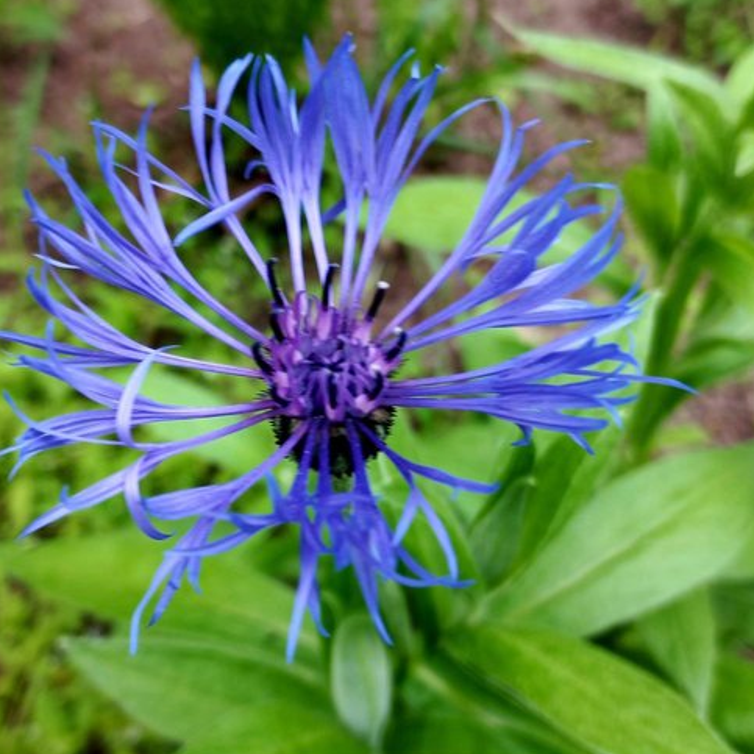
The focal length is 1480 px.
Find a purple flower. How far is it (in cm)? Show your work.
Location: (319, 322)
Endpoints: (24, 364), (633, 294)
Apparent size = √((633 - 24)² + (364 - 294)²) = 613 px
True size ≈ 6.0 cm
Distance = focal length × true size / apparent size = 1480 × 6.0 / 613 = 14.5 cm
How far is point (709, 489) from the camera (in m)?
0.186
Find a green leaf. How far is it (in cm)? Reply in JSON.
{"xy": [639, 544], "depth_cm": 18.5}
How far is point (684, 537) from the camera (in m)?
0.183
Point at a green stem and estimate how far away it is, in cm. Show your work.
Location: (662, 353)
Endpoints: (634, 462), (692, 239)
Apparent size = √((692 - 634)² + (462 - 239)²) = 230 px
True size ≈ 3.1 cm
Distance = focal length × true size / apparent size = 1480 × 3.1 / 230 = 19.9 cm
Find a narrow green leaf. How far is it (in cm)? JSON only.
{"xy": [130, 576], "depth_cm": 18.3}
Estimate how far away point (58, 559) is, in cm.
18.6
